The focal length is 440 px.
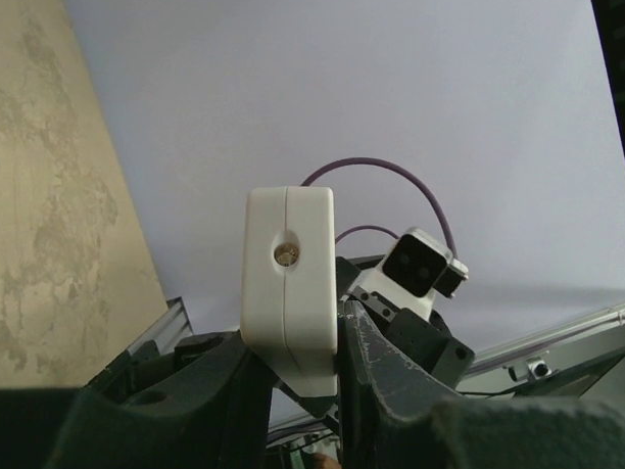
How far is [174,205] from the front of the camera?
815 millimetres

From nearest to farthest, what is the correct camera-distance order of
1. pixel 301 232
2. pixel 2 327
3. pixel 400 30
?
1. pixel 301 232
2. pixel 2 327
3. pixel 400 30

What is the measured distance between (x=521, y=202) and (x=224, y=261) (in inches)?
22.88

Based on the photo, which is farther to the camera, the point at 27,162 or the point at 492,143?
the point at 492,143

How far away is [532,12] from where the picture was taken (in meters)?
0.789

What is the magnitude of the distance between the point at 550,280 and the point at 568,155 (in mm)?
247

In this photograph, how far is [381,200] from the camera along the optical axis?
0.823 meters

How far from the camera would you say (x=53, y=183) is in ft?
1.734

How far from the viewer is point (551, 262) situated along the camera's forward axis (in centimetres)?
84.6

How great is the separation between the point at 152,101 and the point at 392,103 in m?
0.432

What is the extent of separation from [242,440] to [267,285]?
0.102ft

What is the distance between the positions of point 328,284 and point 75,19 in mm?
885

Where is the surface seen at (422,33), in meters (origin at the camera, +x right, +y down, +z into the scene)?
(0.202, -0.368, 0.790)

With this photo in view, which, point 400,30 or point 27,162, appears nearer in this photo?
point 27,162

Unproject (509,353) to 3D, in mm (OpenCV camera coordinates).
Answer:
(390, 235, 845)

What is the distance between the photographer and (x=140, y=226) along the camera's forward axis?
76.7cm

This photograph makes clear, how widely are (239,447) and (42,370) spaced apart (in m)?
0.410

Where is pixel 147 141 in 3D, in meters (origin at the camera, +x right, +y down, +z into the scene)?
(-0.294, -0.166, 0.801)

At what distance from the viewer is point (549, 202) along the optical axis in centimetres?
83.2

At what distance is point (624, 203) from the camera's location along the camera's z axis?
837 mm

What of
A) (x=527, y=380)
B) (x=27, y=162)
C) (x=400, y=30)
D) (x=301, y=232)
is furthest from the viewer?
(x=527, y=380)

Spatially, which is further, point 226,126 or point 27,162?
point 226,126

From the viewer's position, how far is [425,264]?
1.087 feet
